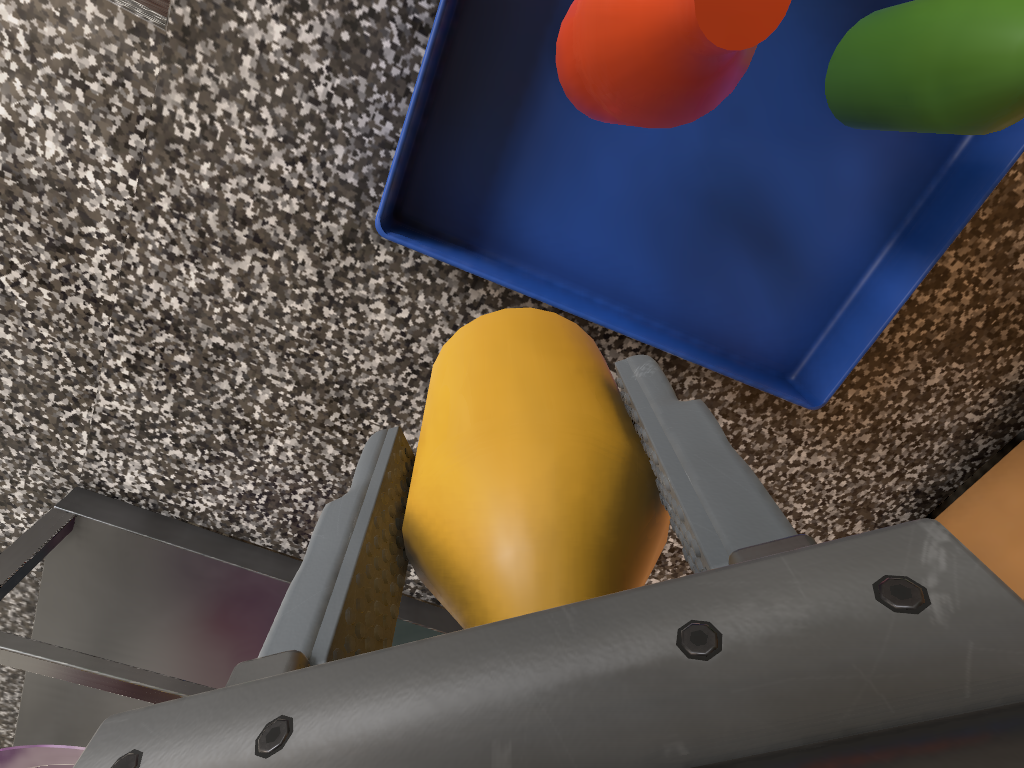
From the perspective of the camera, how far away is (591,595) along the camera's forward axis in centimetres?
9.7

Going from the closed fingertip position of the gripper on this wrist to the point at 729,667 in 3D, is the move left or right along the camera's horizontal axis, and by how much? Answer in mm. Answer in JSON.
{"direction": "right", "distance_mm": 21}

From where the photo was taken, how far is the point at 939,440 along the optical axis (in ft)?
1.607

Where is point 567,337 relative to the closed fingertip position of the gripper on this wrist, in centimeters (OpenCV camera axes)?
(1.6, -2.5, 0.6)

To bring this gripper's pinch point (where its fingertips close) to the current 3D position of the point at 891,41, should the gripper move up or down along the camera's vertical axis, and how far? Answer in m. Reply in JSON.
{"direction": "up", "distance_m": 0.174}

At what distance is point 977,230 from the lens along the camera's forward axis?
1.321ft

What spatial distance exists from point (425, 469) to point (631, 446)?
0.046 metres

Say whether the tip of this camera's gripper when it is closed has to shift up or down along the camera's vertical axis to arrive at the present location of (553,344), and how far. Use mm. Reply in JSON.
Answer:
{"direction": "up", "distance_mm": 22}

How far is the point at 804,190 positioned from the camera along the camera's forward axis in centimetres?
38.3

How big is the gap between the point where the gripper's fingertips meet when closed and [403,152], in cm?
24.4

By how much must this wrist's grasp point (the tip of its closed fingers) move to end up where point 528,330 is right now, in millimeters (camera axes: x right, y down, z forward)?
(4, -27, 3)

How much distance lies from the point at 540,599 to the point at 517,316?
0.310 feet

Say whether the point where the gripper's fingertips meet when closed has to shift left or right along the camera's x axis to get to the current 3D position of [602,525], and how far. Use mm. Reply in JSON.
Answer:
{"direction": "right", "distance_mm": 17}

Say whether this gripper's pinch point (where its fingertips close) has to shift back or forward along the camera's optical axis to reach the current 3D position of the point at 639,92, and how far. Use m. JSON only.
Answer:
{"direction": "forward", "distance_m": 0.045}

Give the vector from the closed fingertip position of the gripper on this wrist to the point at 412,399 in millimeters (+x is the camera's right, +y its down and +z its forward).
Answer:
(-87, 2, 305)

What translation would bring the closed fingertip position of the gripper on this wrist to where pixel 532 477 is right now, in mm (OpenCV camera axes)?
(3, 8, -47)

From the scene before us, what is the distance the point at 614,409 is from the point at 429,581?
0.059 m

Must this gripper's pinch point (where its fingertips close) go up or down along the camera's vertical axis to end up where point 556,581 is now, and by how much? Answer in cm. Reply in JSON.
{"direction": "down", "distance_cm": 2.5}

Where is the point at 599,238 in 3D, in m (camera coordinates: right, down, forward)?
(0.065, -0.108, 0.396)

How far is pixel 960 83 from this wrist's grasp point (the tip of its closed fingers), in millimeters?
241
